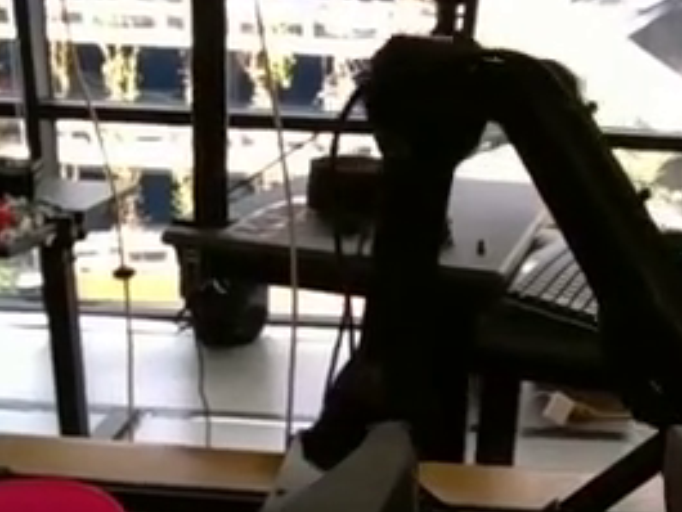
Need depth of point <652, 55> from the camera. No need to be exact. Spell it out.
three hundred thirteen centimetres
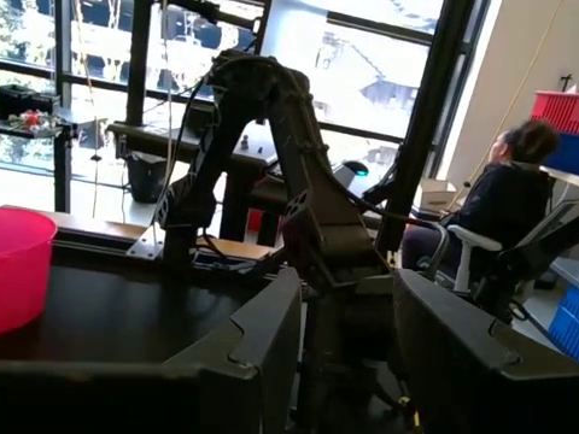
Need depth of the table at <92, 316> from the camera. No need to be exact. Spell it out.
fifty-four centimetres
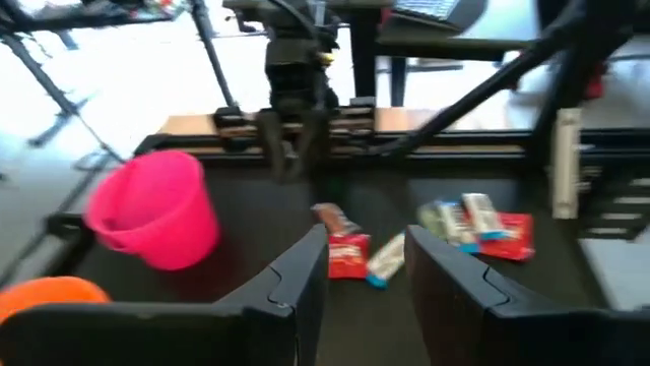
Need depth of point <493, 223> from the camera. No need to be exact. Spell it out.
forty-four centimetres
